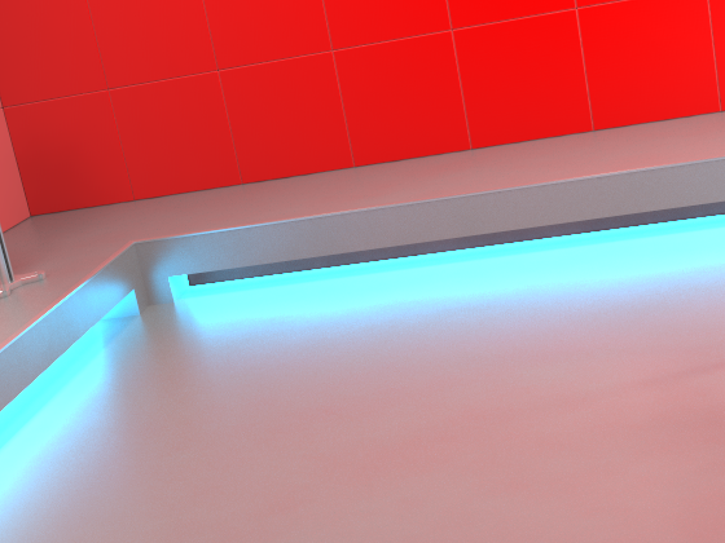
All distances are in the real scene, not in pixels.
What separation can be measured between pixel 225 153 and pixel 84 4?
0.86 metres

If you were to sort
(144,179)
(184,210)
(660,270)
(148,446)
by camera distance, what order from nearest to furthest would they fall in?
(148,446)
(660,270)
(184,210)
(144,179)

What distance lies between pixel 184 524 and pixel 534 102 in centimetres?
267

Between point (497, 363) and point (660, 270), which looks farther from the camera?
point (660, 270)

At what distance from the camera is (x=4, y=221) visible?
16.1ft

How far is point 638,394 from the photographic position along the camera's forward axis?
2.76 meters

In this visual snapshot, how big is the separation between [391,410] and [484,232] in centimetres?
124

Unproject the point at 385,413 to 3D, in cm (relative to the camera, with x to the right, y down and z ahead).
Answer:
(6, 36, 293)

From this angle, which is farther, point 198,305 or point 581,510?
point 198,305

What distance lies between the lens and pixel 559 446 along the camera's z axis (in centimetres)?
257

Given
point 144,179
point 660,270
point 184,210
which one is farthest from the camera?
point 144,179

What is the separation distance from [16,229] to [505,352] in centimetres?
258

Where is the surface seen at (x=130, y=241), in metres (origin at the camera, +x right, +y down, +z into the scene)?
(-0.86, -0.11, 4.25)

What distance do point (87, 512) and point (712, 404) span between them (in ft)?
4.79

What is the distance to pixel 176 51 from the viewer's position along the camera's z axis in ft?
15.8

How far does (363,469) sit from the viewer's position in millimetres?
2642

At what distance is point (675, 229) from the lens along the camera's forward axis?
3994 millimetres

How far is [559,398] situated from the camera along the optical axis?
2.82 metres

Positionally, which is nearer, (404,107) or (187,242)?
(187,242)

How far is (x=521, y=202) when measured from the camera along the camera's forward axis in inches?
156

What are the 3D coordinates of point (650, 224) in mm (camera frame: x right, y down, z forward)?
(1030, -170, 4112)

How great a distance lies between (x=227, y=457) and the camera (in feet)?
9.35

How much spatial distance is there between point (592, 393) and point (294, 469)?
743 millimetres
